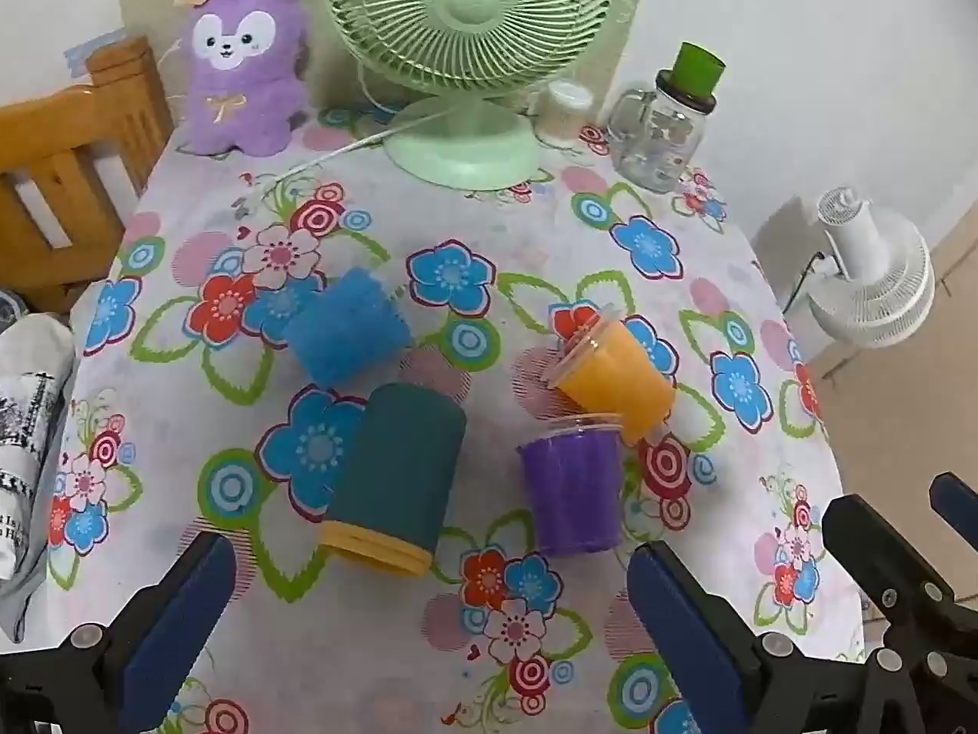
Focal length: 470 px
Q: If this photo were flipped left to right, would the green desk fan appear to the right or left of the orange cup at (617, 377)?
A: Right.
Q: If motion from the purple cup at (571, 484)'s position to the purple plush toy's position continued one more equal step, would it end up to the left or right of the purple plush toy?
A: Left.
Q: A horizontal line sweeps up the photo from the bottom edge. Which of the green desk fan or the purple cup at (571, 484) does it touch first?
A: The purple cup.
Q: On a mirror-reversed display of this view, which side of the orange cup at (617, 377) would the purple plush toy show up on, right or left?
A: Right.
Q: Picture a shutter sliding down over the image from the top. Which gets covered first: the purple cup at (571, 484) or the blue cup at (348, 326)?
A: The blue cup.
